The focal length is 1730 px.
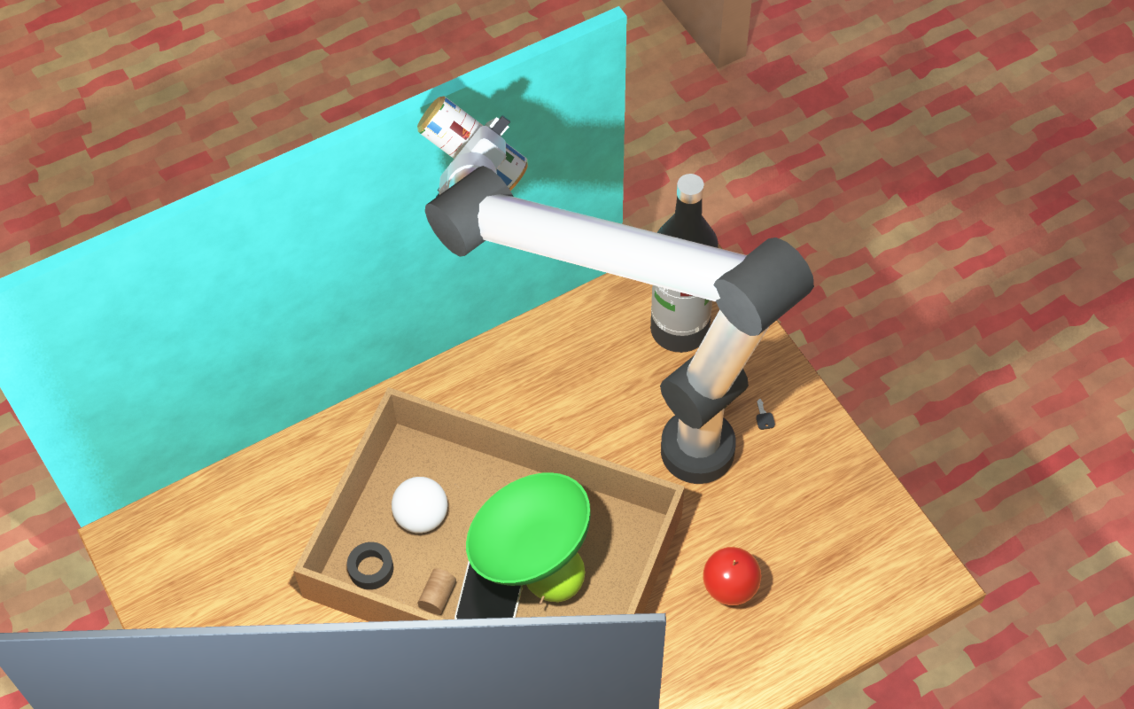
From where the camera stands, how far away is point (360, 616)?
2004mm

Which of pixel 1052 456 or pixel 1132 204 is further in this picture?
pixel 1132 204

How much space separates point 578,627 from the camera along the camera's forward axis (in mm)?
1491

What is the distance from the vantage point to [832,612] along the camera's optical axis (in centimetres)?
200.6

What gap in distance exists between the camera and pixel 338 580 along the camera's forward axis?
203.4 centimetres

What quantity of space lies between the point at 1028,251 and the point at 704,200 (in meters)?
0.592

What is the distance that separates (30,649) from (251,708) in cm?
23.0

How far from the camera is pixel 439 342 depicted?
2.628 meters

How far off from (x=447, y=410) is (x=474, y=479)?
0.096 metres

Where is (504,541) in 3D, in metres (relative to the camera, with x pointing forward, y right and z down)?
(2.002, -0.072, 0.216)

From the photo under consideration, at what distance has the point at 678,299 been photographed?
209.5 centimetres

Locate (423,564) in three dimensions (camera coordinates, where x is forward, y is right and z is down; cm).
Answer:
(204.3, -16.9, 24.8)

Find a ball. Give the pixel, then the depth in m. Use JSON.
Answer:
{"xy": [419, 504], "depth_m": 2.014}

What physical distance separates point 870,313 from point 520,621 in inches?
66.99

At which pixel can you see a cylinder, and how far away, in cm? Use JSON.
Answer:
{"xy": [437, 591], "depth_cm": 199.2}

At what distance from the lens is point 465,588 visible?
201.7cm

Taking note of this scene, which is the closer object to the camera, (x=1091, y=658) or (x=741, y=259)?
(x=741, y=259)

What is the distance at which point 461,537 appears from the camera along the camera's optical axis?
2.061m

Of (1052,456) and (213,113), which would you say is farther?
(213,113)
